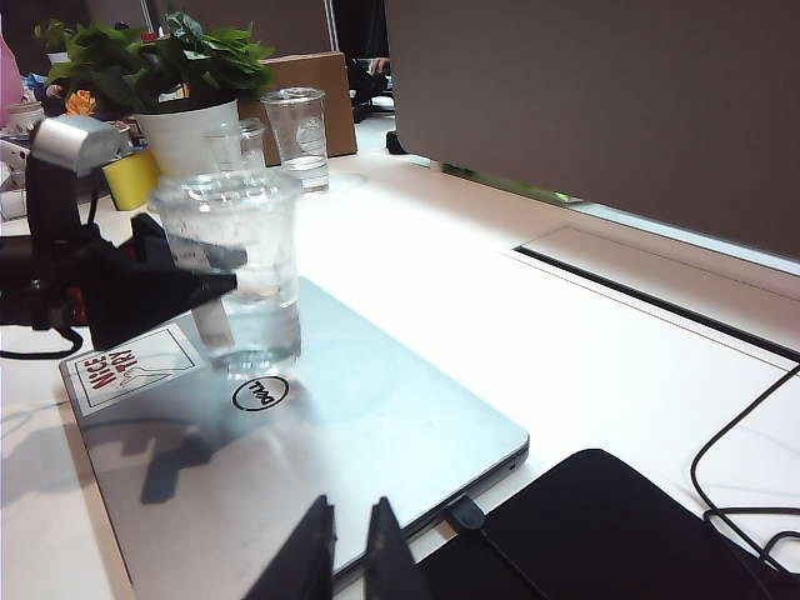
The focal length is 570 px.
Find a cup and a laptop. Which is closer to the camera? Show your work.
Cup: pixel (295, 113), depth ≈ 84.7 cm
Laptop: pixel (213, 463), depth ≈ 35.9 cm
Comparison: 35.9 < 84.7
Closer to the camera: laptop
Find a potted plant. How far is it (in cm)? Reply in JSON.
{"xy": [181, 80], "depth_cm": 88.2}
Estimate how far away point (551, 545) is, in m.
0.300
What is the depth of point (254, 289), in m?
0.369
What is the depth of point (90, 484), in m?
0.378
